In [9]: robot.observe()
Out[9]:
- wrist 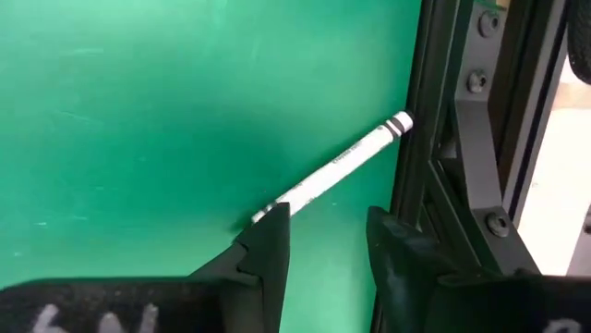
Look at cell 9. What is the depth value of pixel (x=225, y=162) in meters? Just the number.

0.104

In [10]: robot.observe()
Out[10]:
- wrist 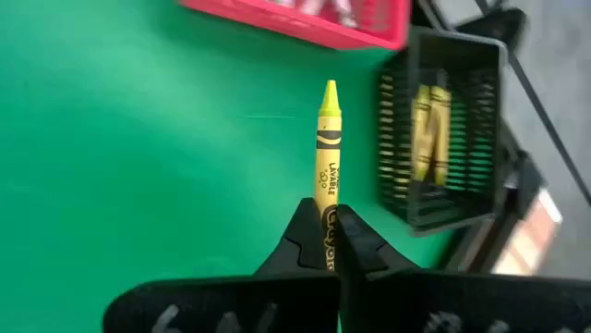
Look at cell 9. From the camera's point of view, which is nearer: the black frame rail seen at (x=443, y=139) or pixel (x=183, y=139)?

pixel (x=183, y=139)

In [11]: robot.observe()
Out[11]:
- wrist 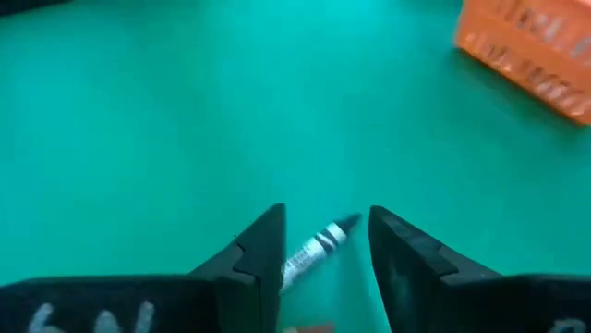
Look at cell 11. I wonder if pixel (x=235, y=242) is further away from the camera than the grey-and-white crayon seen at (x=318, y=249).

no

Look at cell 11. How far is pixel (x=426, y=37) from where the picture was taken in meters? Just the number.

0.200

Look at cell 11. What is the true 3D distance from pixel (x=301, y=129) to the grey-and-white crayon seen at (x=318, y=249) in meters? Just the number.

0.065

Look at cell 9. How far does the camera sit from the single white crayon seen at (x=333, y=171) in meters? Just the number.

0.118

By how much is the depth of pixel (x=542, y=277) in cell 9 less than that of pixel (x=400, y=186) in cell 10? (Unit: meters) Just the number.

0.198

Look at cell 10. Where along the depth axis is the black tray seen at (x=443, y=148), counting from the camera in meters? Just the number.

0.294

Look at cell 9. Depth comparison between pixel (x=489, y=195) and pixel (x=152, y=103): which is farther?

pixel (x=489, y=195)

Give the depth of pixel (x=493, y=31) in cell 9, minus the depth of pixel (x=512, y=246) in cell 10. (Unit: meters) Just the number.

-0.253

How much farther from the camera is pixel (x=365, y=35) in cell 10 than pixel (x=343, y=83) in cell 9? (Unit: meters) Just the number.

0.080

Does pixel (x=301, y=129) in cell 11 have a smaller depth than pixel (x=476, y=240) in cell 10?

yes

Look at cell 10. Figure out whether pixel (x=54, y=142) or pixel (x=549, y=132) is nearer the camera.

pixel (x=54, y=142)

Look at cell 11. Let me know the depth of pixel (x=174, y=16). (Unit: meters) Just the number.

0.208

